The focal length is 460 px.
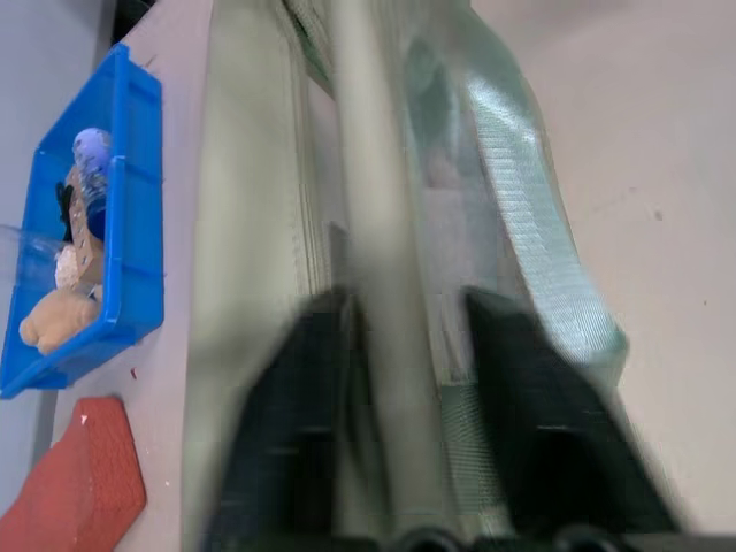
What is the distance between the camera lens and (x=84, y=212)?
0.516 metres

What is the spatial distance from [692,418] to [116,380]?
1.554 feet

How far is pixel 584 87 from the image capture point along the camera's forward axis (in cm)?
22.6

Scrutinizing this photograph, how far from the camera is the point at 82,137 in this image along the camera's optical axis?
543 mm

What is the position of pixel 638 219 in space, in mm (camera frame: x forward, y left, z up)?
(198, -119, 26)

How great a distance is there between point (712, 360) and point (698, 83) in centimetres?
12.1

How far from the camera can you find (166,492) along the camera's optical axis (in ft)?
1.185

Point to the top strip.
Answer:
(368, 230)

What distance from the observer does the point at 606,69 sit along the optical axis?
22.2cm

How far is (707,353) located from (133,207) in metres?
0.456

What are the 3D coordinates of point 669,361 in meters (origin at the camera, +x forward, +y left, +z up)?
(0.179, -0.120, -0.033)

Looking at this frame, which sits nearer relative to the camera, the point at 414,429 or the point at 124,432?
the point at 414,429

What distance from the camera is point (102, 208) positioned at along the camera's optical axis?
46.7 cm

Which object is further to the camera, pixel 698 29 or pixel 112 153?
pixel 112 153

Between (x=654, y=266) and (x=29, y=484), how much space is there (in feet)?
1.807

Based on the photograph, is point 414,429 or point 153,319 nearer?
point 414,429

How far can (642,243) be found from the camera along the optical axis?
7.66 inches

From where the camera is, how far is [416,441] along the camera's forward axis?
0.273ft
